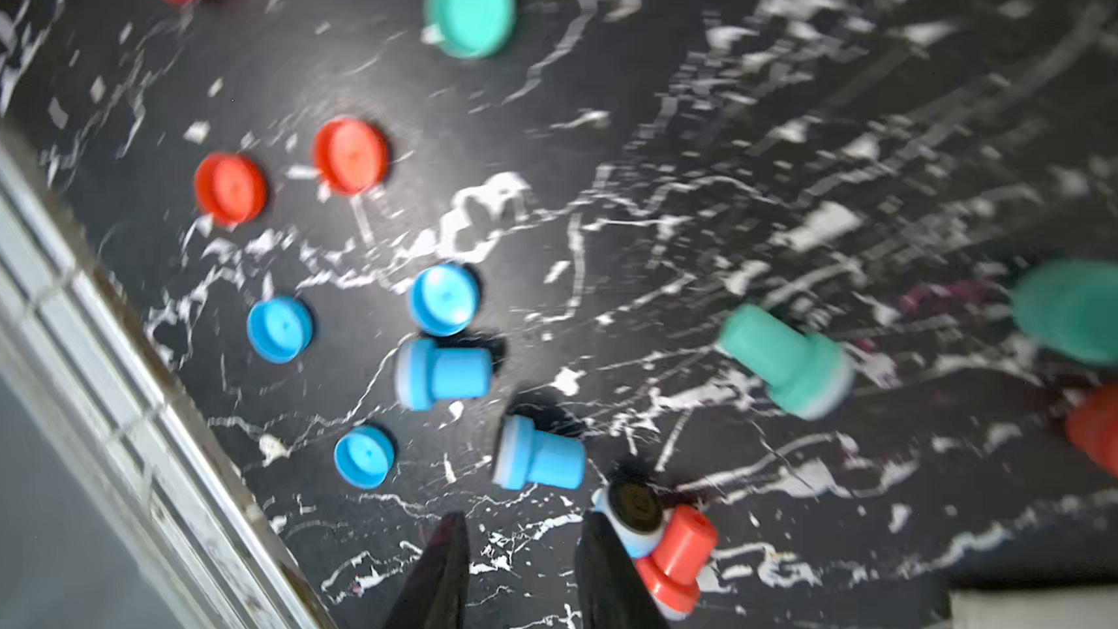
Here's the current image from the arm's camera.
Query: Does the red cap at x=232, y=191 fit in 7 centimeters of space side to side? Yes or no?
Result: yes
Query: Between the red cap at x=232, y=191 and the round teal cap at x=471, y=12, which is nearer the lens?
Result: the round teal cap
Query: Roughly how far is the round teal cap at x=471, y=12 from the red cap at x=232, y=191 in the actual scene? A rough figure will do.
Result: 12 centimeters
